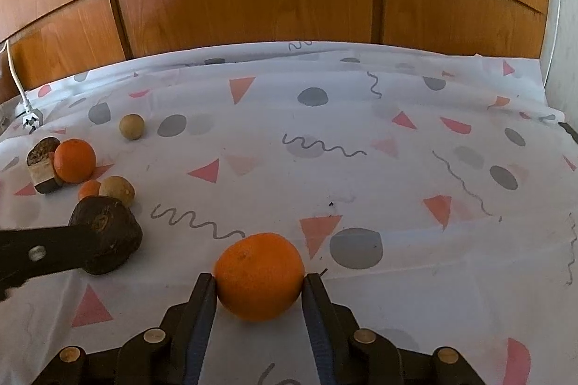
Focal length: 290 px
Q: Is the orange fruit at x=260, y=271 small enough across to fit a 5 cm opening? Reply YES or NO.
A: YES
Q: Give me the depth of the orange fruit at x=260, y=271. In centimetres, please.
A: Approximately 11.0 cm
